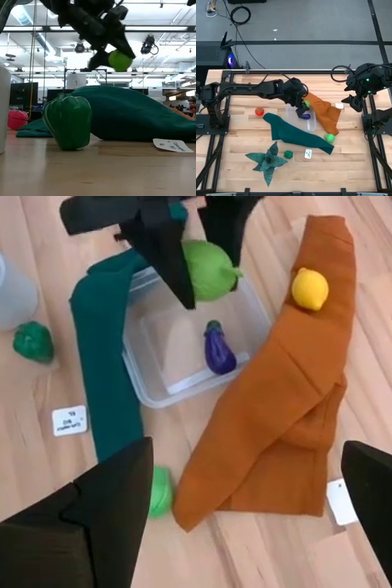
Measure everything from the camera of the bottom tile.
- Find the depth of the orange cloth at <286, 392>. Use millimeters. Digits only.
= 388
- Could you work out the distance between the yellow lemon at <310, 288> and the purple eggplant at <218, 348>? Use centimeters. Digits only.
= 13.6
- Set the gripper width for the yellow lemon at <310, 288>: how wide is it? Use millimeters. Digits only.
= 46
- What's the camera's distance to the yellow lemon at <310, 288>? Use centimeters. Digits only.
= 43.4
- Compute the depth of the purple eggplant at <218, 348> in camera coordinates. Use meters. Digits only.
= 0.433
